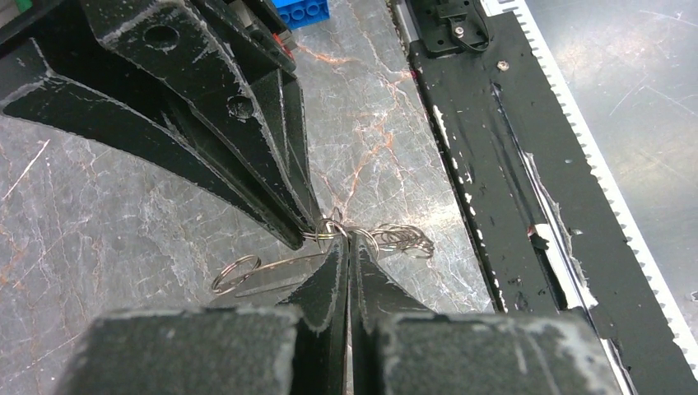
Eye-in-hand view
Q1. What is the distance between the camera and pixel 323,299, in millimeters? Just the number.
A1. 84

Q2. Taking 75 mm as the threshold, is pixel 172,100 beyond it from the camera? Yes or no?
A2. yes

Q3. What depth does the camera see pixel 579,108 at, in millimeters? Just the number.
A3. 326

Q4. Is it pixel 479,350 or pixel 458,281 that's farther from the camera?
A4. pixel 458,281

